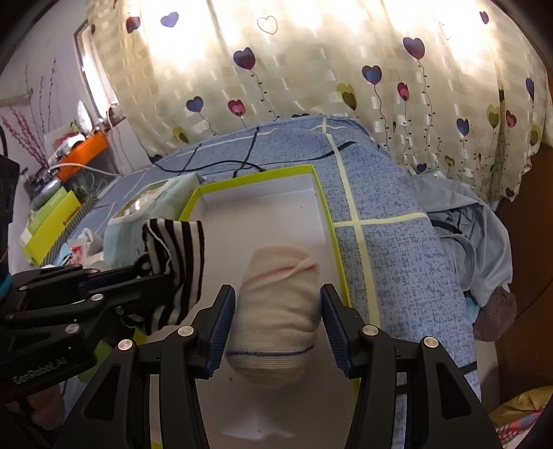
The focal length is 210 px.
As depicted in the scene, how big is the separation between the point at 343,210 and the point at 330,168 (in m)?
0.10

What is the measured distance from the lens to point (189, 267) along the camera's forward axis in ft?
0.38

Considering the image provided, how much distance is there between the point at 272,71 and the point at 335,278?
47.5 centimetres

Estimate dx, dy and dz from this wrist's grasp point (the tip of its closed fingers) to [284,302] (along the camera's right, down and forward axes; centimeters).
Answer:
(0.3, -0.3, -2.8)

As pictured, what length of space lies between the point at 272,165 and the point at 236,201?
9.9 cm

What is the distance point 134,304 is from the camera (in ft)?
0.29

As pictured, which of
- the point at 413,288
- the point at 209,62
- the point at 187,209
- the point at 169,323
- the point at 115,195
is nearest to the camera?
the point at 169,323

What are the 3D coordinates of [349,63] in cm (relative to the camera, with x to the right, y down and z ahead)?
(16.5, -38.1, 33.7)

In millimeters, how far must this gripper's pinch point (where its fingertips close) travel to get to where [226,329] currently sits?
45

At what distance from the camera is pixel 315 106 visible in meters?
0.45

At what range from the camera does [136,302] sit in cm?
9.1

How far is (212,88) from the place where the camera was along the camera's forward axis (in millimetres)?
431

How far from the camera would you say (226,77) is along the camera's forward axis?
41.8cm

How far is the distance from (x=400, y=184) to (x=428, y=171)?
0.44 meters

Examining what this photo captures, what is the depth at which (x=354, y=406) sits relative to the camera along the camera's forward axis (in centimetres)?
9.1

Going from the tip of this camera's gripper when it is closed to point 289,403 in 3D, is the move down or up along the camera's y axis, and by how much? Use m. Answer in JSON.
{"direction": "down", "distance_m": 0.069}

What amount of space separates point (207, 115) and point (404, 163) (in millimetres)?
565

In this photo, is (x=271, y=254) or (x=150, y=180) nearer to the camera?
(x=271, y=254)

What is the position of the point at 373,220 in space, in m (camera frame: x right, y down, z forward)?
(0.098, -0.015, 0.199)

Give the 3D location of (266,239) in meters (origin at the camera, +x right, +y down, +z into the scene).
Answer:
(-0.010, 0.005, 0.215)

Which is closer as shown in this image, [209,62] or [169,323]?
[169,323]

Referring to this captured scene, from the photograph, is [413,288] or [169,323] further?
[413,288]

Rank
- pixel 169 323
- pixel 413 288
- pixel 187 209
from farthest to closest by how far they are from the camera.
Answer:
pixel 187 209 → pixel 413 288 → pixel 169 323

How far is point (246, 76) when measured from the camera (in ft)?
1.40

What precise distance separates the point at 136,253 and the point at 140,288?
10.1cm

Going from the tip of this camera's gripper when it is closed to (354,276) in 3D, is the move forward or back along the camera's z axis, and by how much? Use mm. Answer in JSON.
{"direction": "forward", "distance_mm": 33}

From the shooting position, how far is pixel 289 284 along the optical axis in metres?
0.10
